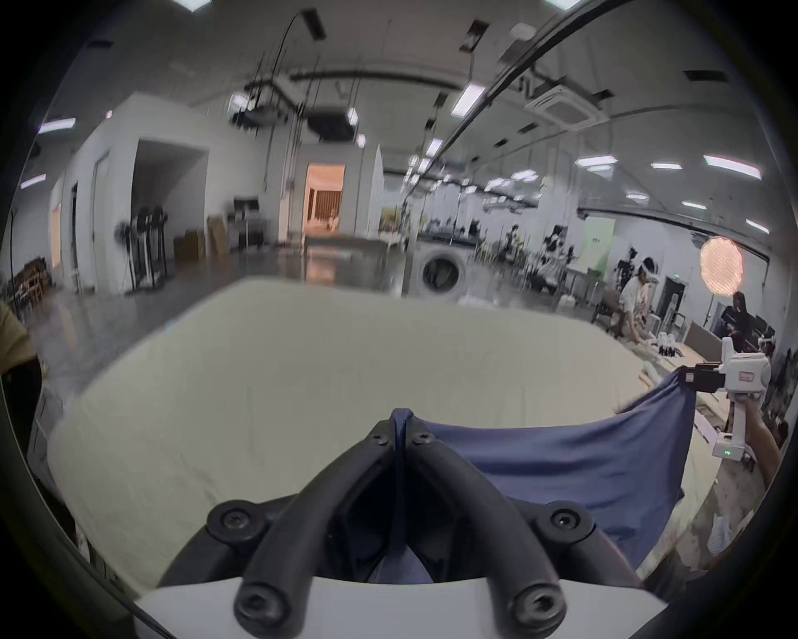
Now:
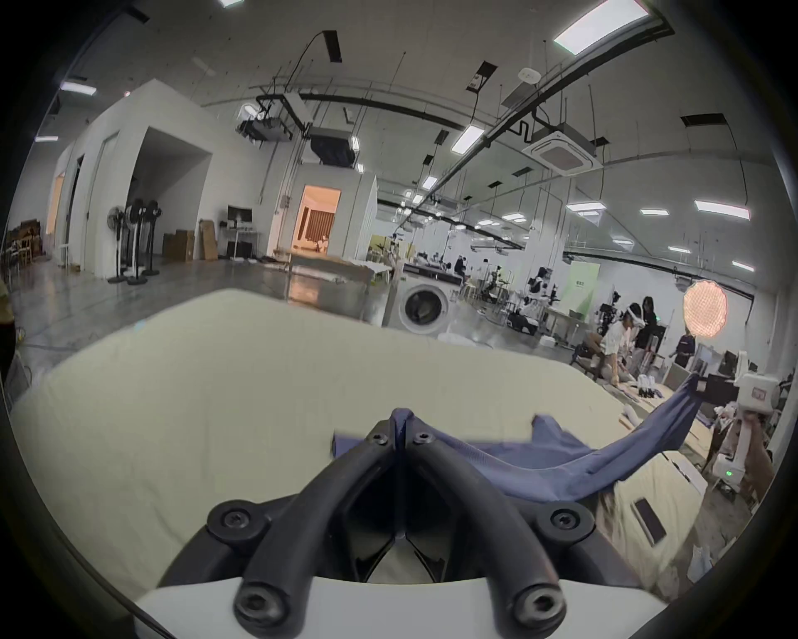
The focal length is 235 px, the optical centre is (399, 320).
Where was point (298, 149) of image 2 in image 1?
[295, 130]
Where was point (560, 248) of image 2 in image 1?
[574, 205]
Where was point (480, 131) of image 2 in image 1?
[480, 90]
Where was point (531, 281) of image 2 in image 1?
[547, 240]
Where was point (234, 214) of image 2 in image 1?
[241, 206]
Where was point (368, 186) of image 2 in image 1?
[371, 158]
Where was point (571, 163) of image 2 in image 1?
[576, 117]
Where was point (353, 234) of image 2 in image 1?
[363, 208]
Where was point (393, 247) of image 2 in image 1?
[404, 217]
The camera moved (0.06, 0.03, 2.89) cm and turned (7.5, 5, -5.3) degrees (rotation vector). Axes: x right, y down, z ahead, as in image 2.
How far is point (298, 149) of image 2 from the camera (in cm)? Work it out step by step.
In image 1: (295, 130)
Lens distortion: too large to triangulate
Estimated depth ≈ 509.5 cm
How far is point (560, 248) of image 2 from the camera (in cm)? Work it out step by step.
In image 1: (574, 205)
Lens distortion: too large to triangulate
Estimated depth ≈ 629.5 cm
